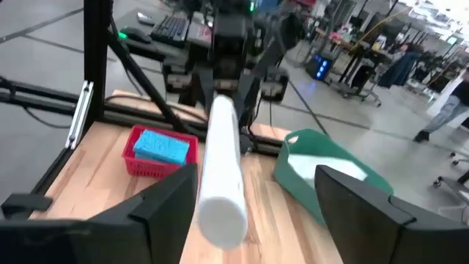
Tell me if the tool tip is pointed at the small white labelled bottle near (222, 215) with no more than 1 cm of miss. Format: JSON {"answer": false}
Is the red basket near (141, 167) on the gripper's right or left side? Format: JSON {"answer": "left"}
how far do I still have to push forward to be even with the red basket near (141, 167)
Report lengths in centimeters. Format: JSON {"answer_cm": 34.0}
